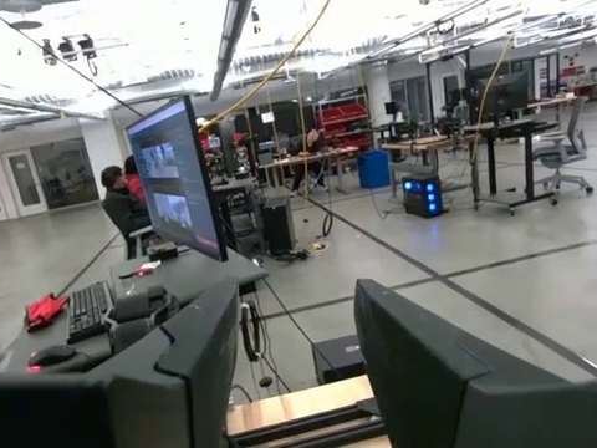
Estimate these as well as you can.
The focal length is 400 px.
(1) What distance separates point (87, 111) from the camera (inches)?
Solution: 210.3 inches
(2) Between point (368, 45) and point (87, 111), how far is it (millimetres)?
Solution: 3991 millimetres
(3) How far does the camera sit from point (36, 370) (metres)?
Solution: 0.988 metres
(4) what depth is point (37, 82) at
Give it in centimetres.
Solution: 470.9 centimetres
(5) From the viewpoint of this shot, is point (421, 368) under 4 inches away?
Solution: yes
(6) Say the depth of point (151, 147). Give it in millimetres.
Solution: 1278 millimetres
